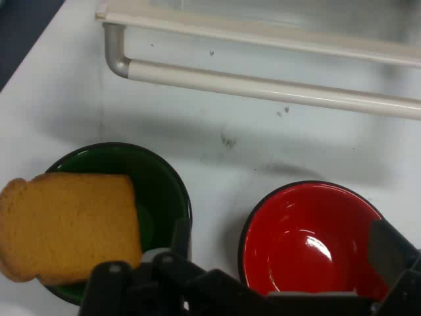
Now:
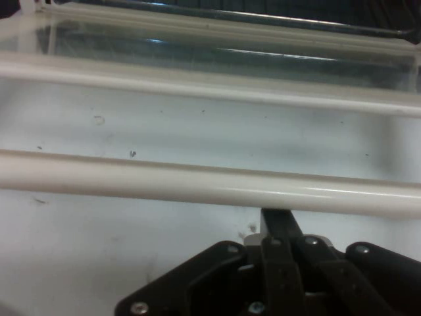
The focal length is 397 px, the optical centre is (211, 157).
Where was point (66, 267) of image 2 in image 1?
[175, 123]
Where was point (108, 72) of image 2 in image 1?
[219, 30]
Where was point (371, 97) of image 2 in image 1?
[356, 47]
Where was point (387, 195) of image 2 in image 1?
[357, 99]
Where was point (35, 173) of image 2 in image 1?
[180, 78]
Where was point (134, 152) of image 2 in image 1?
[211, 52]
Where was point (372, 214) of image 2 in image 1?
[348, 109]
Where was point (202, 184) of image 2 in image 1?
[261, 88]
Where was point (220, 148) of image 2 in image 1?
[270, 51]
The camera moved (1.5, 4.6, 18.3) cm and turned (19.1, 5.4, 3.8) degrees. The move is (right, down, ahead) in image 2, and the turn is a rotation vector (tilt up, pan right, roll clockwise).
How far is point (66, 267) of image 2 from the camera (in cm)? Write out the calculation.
In image 1: (175, 123)
Lens distortion: small
Without the rotation = (175, 123) rotated by (-19.1, -5.4, -3.8) degrees = (137, 262)
Disparity in x = 137 - 66 = 71 px
Pixels from centre = 137 - 211 = -74 px
Depth = (focal length * move right - pixels from centre * move ahead) / disparity = (397 * 1.5 - (-74) * 18.3) / 71 = (595.5 - (-1354.2)) / 71 = 1949.7 / 71 = 27.5 cm
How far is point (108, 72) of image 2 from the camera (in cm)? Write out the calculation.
In image 1: (219, 30)
Lens distortion: small
Without the rotation = (219, 30) rotated by (-19.1, -5.4, -3.8) degrees = (178, 167)
Disparity in y = 167 - 72 = 95 px
Pixels from centre = 167 - 157 = 10 px
Depth = (focal length * move down - pixels from centre * move ahead) / disparity = (397 * 4.6 - 10 * 18.3) / 95 = (1826.2 - 183) / 95 = 1643.2 / 95 = 17.3 cm
